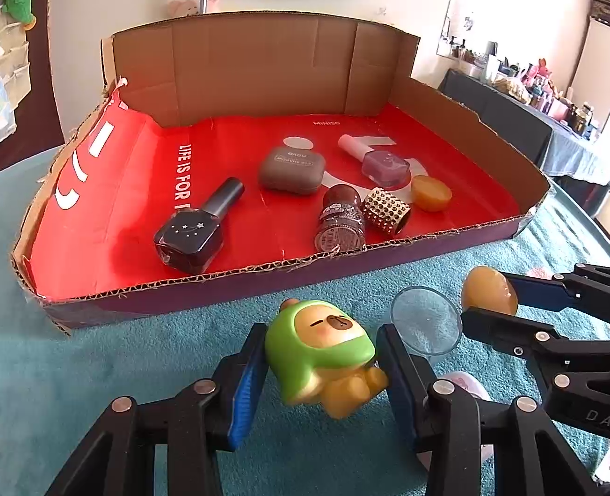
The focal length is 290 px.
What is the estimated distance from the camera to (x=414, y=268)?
18.5 cm

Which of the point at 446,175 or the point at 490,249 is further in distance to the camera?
the point at 446,175

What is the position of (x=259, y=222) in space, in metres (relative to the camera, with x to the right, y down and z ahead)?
(-0.031, -0.018, 0.196)

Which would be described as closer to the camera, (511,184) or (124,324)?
(124,324)

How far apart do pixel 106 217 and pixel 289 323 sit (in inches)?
6.13

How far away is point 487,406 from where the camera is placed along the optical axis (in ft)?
0.208

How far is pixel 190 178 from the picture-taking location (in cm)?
22.9

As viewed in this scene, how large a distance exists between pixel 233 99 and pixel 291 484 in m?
0.356

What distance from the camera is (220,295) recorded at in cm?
14.0

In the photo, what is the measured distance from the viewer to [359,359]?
89mm

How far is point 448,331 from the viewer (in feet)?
0.386

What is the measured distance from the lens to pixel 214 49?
251 millimetres

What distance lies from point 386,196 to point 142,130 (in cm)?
25.2

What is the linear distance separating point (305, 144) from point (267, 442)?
26.8cm

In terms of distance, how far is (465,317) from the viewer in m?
0.129

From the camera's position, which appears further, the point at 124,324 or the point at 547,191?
the point at 547,191

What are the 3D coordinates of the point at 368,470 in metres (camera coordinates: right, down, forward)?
(0.026, 0.097, 0.097)
